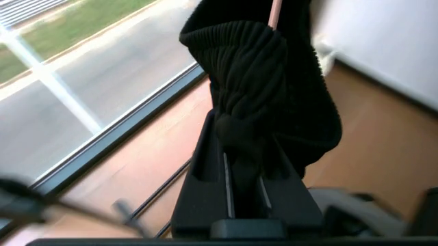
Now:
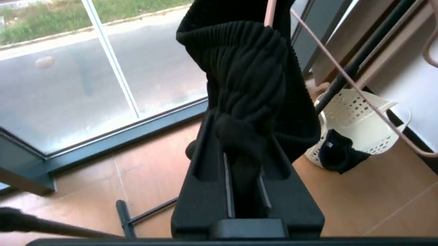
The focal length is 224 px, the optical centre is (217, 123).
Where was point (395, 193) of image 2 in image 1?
[347, 112]
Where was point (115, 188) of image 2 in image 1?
[108, 196]
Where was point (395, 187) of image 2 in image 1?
[346, 107]
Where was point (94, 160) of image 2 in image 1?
[78, 179]
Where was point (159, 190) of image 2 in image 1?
[150, 181]
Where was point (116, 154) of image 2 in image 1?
[97, 166]
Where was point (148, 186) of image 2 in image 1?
[139, 182]
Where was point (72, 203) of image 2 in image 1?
[71, 224]
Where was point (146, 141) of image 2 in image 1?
[122, 144]
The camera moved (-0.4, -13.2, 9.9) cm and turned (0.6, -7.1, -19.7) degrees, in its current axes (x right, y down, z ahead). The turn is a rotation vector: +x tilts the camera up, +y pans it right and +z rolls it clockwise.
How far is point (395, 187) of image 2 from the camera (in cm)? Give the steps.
Same point in image 1: (346, 107)
Lens distortion: small
Corrected for the turn = (346, 107) rotated by (-0.6, 7.1, 19.7) degrees = (383, 161)
Shift in y = 161 - 187 = -26 px
Pixels from centre = 161 - 123 = 38 px
Depth = (focal length * move down - pixels from centre * move ahead) / shift = (224 * (-13.2) - 38 * 9.9) / (-26) = (-2956.8 - 376.2) / (-26) = -3333 / (-26) = 128.2 cm
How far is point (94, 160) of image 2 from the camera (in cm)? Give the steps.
Same point in image 1: (78, 179)
Lens distortion: small
Corrected for the turn = (78, 179) rotated by (-0.6, 7.1, 19.7) degrees = (103, 135)
Shift in y = 135 - 160 = -25 px
Pixels from centre = 135 - 123 = 12 px
Depth = (focal length * move down - pixels from centre * move ahead) / shift = (224 * (-13.2) - 12 * 9.9) / (-25) = (-2956.8 - 118.8) / (-25) = -3075.6 / (-25) = 123.0 cm
